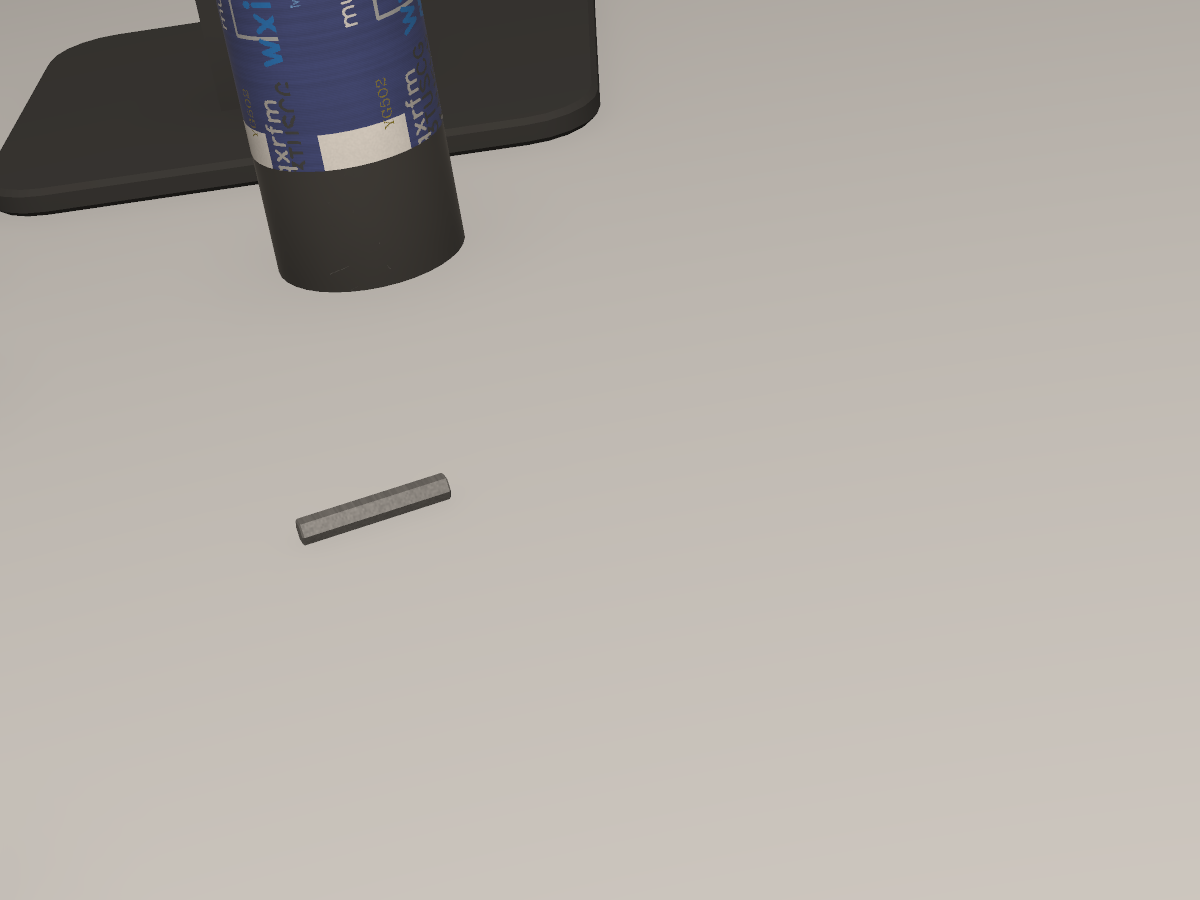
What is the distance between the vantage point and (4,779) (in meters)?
0.524

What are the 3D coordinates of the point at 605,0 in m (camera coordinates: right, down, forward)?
(0.002, -0.178, 0.946)

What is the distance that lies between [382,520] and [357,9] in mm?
172

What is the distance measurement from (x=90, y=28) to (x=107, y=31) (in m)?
0.012

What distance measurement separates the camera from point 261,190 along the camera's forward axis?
0.735 meters

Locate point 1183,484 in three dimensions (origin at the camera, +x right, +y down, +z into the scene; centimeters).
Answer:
(13.7, 0.8, 56.0)

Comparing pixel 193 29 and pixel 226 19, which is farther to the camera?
pixel 193 29

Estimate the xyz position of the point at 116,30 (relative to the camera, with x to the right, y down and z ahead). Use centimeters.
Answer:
(-20.5, -17.7, 100.8)

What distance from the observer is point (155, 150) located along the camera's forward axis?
83.9 cm

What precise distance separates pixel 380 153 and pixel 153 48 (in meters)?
0.268

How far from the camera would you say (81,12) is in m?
1.039

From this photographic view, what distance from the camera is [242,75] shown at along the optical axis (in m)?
0.710

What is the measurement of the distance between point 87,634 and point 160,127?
0.330 metres

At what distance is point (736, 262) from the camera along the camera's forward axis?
0.708m

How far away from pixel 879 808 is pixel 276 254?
1.123ft

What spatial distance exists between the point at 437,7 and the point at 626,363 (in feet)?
1.062

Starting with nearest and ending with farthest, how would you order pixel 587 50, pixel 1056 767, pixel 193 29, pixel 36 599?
pixel 1056 767, pixel 36 599, pixel 587 50, pixel 193 29

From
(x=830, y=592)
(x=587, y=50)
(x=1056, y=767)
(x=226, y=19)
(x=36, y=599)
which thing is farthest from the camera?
(x=587, y=50)

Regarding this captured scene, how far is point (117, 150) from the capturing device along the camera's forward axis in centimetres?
84.5

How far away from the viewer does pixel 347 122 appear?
0.704 m

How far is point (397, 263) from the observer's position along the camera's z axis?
2.388 ft

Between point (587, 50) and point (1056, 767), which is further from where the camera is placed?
point (587, 50)

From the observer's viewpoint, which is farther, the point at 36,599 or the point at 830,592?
the point at 36,599
